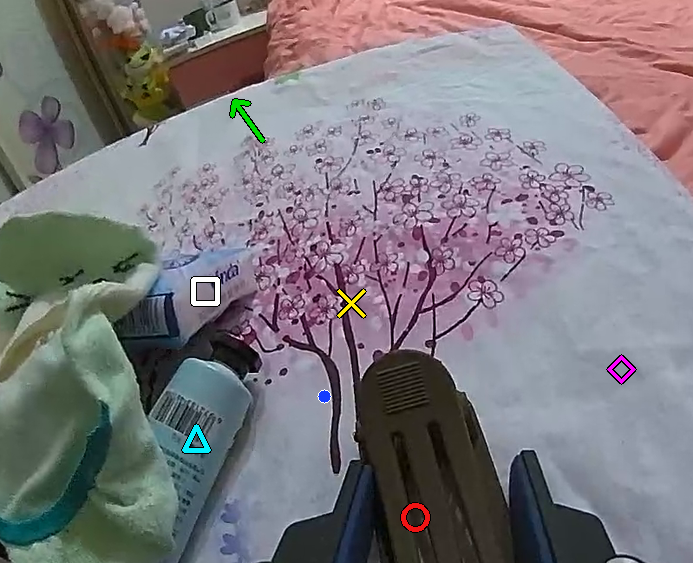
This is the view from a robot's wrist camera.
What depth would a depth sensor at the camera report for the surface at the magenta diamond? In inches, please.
Approximately 5.1 in.
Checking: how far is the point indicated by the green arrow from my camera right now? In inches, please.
Approximately 14.3 in.
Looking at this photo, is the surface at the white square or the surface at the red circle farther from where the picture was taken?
The surface at the white square.
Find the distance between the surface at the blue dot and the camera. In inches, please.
Approximately 6.1 in.
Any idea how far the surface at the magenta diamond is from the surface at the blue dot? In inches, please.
Approximately 3.4 in.
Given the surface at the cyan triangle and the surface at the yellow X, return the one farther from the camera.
The surface at the yellow X.
